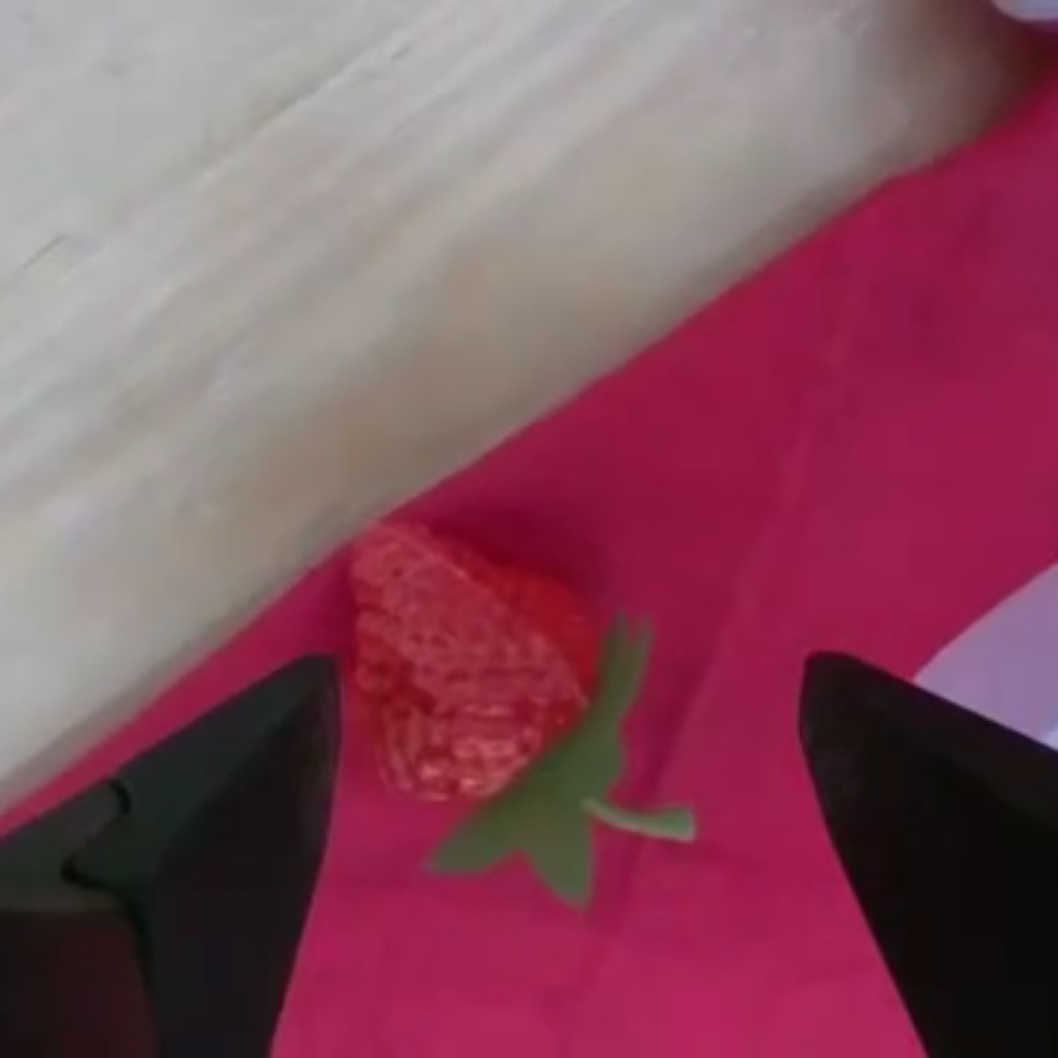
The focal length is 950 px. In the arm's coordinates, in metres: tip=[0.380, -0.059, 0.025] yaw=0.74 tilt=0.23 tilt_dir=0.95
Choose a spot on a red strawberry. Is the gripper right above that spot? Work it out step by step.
Red strawberry: at (471, 662)
Where the gripper would land: (568, 686)
Offset right in the image ≈ -0.011 m
Offset up in the image ≈ 0.004 m
Image right, in the arm's axes = (cos(yaw), sin(yaw)) = (cos(0.74), sin(0.74)) = (0.738, 0.674)
Image up, in the arm's axes = (-sin(yaw), cos(yaw)) = (-0.674, 0.738)
Move = offset right × image right + offset up × image up = -0.011 × (0.738, 0.674) + 0.004 × (-0.674, 0.738) = (-0.011, -0.004) m
Target = tip + move = (0.380, -0.059) + (-0.011, -0.004) = (0.369, -0.063) m
Length of the move = √((-0.011)² + (-0.004)²) = 0.012 m
Lined up (within 0.02 m)? 0.012 < 0.02, so yes
